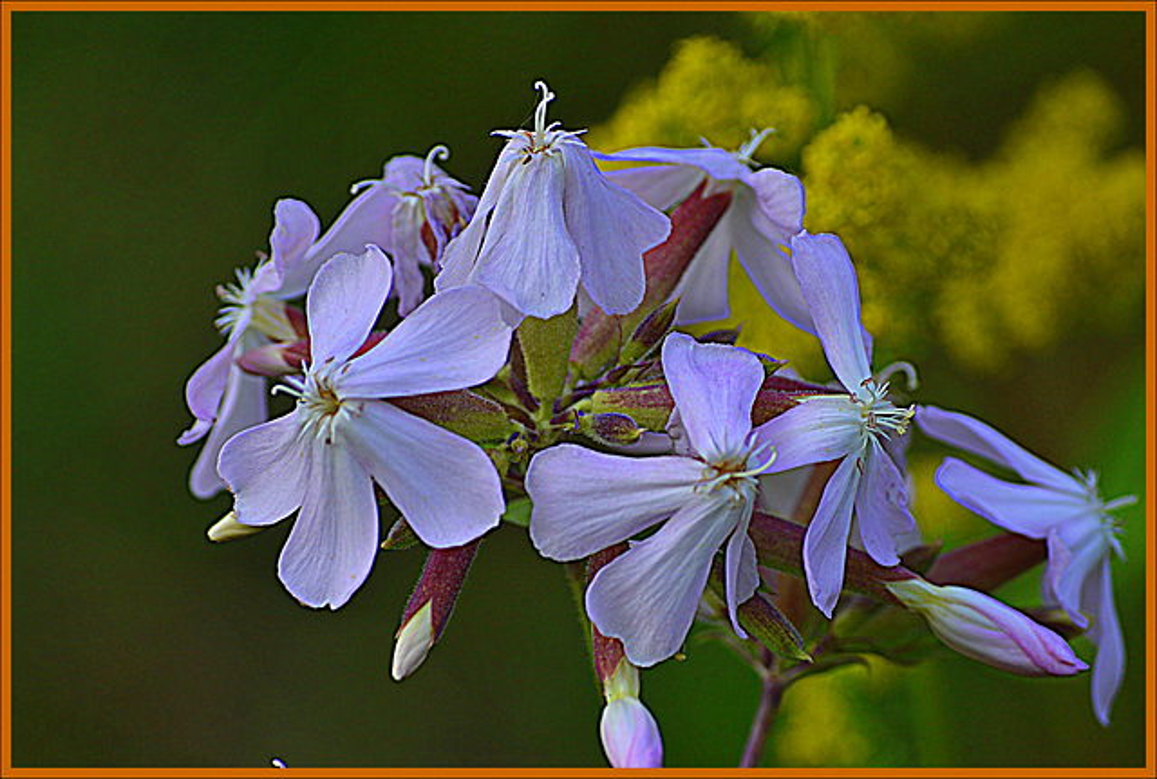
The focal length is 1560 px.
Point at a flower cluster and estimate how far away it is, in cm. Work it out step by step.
Pixel: (620, 423)
Edge pixels: (223, 300), (1105, 575)
Size in the image = sqrt((1105 - 223)^2 + (575 - 300)^2) = 924 px
Physical size: about 7.3 cm
Distance from the camera = focal length * physical size / size in the image = 1560 * 7.3 / 924 = 12.3 cm
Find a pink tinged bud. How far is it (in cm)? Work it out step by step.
Pixel: (987, 629)
Edge pixels: (886, 584), (1085, 669)
Size in the image = sqrt((1085 - 886)^2 + (669 - 584)^2) = 216 px
Physical size: about 1.7 cm
Distance from the camera = focal length * physical size / size in the image = 1560 * 1.7 / 216 = 12.3 cm
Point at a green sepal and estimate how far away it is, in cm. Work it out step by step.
Pixel: (461, 414)
Edge pixels: (391, 398), (516, 429)
Size in the image = sqrt((516 - 391)^2 + (429 - 398)^2) = 129 px
Physical size: about 1.0 cm
Distance from the camera = focal length * physical size / size in the image = 1560 * 1.0 / 129 = 12.1 cm
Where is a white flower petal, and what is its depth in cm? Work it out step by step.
Pixel: (601, 497)
Edge pixels: (532, 512), (702, 476)
Size in the image = sqrt((702 - 532)^2 + (512 - 476)^2) = 174 px
Physical size: about 1.3 cm
Distance from the camera = focal length * physical size / size in the image = 1560 * 1.3 / 174 = 11.7 cm
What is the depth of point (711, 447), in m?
0.115
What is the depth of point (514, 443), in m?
0.125
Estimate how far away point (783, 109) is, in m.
0.178
